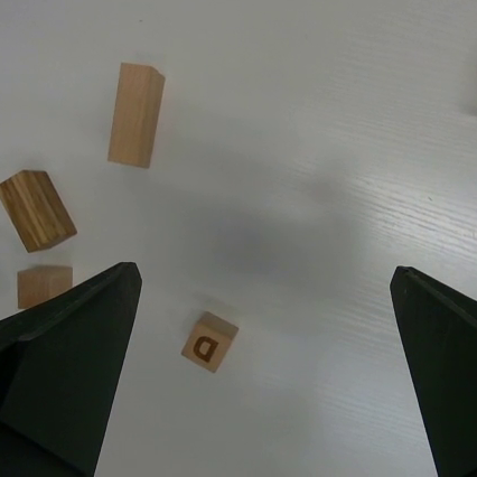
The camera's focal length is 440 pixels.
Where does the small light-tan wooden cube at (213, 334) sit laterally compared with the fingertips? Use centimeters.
left 3.9
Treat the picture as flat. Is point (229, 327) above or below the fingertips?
below
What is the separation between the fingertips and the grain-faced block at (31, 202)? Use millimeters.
266
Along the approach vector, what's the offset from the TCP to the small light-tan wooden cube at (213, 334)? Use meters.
0.066
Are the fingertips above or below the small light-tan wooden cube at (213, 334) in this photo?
above
